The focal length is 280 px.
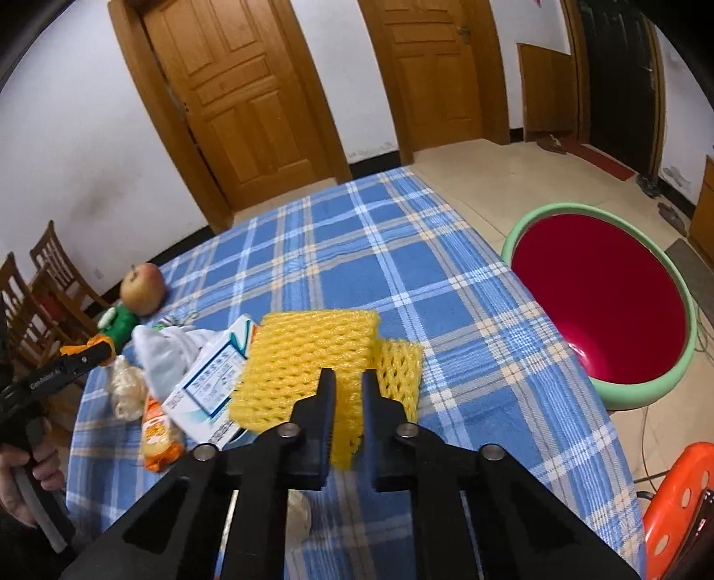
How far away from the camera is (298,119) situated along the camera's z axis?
4.841 feet

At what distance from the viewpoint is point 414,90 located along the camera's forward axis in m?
1.463

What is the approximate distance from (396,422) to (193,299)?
0.296 metres

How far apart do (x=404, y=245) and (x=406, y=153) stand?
5.588 ft

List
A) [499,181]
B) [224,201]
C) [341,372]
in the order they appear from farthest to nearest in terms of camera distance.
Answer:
[224,201] → [499,181] → [341,372]

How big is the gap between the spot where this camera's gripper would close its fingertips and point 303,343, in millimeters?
38

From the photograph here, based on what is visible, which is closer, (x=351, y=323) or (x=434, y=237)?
(x=351, y=323)

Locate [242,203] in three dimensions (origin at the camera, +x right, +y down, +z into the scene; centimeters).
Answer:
(-81.2, -75.6, 184.4)

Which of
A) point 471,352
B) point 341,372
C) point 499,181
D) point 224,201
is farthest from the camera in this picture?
point 224,201

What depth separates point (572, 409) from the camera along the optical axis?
117mm

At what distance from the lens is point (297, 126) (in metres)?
1.508

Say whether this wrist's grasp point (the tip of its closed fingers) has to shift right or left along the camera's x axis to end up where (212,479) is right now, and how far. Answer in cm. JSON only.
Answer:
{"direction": "left", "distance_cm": 3.8}

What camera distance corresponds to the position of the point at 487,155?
156.4cm

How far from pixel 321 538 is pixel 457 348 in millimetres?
143

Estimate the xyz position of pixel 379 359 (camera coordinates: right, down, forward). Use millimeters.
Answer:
(16, 31, 157)

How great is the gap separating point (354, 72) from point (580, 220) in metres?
1.561

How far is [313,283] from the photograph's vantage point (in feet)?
0.816

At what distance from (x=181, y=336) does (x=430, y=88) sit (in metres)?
2.148

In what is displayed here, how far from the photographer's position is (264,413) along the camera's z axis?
127mm

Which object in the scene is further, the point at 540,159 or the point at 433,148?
the point at 433,148

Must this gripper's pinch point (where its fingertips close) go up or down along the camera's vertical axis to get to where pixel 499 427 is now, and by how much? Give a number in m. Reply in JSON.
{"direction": "down", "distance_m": 0.032}

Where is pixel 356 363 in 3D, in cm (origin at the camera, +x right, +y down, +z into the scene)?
(0.3, 3.0, 13.9)

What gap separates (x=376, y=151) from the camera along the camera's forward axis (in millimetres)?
1583

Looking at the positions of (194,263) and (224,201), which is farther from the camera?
(224,201)

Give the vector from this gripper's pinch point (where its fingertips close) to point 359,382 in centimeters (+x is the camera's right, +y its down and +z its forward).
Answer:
(0.3, 0.2, 0.4)

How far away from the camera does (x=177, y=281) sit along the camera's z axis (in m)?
0.338

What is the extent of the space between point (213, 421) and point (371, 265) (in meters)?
0.179
